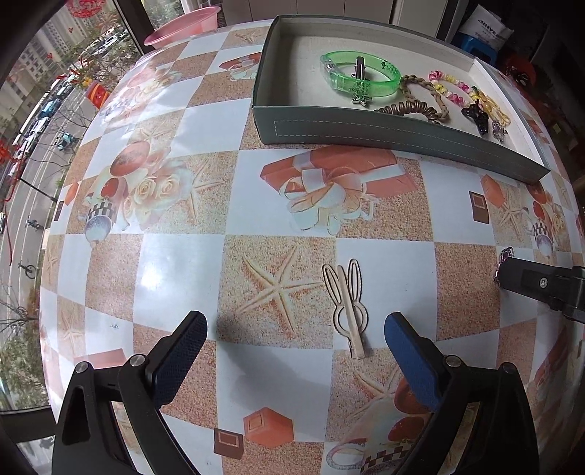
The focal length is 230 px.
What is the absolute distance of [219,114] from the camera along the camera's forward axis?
0.522 feet

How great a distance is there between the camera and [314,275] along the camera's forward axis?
125mm

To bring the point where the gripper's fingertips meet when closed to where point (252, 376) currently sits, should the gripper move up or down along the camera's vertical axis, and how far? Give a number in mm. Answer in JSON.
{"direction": "down", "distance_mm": 37}

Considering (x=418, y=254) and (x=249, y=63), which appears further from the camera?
(x=249, y=63)

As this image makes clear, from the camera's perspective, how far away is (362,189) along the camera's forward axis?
13.6cm

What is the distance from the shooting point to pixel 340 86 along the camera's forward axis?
14.3 centimetres

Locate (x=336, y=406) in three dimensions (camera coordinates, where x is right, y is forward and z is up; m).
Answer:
(0.024, 0.106, -0.090)

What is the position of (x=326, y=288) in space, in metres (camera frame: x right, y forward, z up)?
(0.017, 0.122, -0.021)

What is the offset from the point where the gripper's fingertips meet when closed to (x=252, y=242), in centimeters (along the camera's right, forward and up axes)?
(-2.5, 0.0, 3.9)

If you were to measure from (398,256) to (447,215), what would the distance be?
0.174ft

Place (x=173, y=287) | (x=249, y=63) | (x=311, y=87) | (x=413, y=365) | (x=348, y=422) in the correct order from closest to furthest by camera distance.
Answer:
1. (x=413, y=365)
2. (x=348, y=422)
3. (x=173, y=287)
4. (x=311, y=87)
5. (x=249, y=63)

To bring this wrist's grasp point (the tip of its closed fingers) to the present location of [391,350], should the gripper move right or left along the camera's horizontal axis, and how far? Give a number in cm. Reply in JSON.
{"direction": "right", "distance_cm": 5.0}

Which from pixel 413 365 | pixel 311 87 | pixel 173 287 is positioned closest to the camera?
pixel 413 365

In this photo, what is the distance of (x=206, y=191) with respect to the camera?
0.461 feet

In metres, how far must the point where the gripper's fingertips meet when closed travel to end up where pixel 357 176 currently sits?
0.093

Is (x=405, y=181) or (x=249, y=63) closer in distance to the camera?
(x=405, y=181)

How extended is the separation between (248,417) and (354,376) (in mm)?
68

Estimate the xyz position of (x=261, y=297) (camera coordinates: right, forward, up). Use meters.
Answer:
(-0.019, 0.123, -0.027)

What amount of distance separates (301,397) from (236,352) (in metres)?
0.045

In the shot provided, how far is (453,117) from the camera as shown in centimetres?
14.8

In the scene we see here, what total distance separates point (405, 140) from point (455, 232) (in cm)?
7.2

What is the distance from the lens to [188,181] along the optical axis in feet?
0.471

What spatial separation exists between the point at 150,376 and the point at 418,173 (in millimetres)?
190

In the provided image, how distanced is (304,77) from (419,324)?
218 millimetres

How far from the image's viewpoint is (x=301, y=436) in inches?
3.98

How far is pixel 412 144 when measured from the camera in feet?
0.433

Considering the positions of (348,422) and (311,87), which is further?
(311,87)
